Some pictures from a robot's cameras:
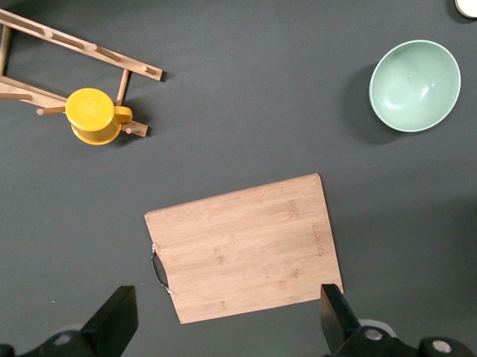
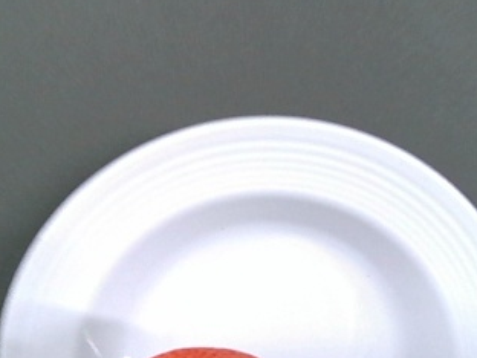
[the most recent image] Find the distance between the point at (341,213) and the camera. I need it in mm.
The camera is 244 mm from the point at (341,213).
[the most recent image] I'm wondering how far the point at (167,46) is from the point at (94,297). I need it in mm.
Looks like 110 mm.
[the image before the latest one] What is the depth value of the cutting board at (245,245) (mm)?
It's about 585 mm away.
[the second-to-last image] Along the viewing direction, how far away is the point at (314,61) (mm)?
Looks like 526 mm.
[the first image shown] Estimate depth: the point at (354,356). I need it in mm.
Looks like 89 mm.
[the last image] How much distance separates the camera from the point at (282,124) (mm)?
The depth is 232 mm.
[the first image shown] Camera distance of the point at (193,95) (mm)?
Roughly 556 mm.
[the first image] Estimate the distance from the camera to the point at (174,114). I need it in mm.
Roughly 565 mm from the viewpoint.
